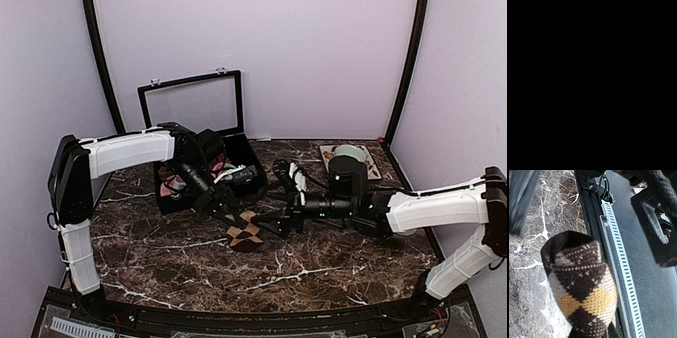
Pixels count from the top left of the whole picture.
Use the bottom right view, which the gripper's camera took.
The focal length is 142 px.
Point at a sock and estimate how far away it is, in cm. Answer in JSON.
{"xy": [581, 286], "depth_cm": 6.5}
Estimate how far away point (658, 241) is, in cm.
9.3
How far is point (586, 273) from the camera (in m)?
0.066
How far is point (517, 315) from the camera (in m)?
0.195
